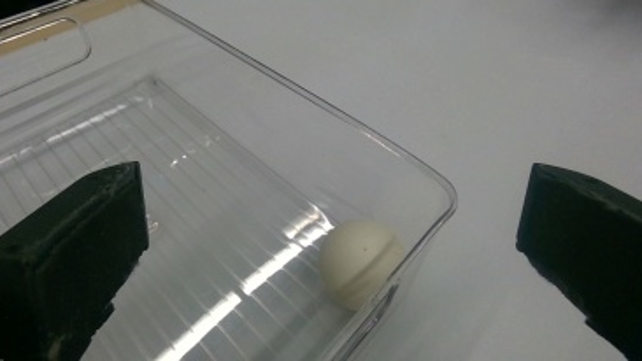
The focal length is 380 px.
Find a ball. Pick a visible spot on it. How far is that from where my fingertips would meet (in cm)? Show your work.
Where the fingertips would meet: at (330, 176), depth ≈ 11.4 cm
Ball: at (360, 263), depth ≈ 15.8 cm
Forward = object depth − fingertip depth = 15.8 − 11.4 = 4.4 cm
Right of the fingertips ≈ 1.6 cm
Down from the fingertips ≈ 3.9 cm
Straight-line distance = √(forward² + right² + down²) = √(4.4² + 1.6² + 3.9²) = 6.1 cm
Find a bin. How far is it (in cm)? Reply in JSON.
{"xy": [278, 90], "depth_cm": 19.4}
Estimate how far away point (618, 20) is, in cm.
37.3
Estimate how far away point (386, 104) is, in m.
0.295
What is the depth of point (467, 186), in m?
0.242
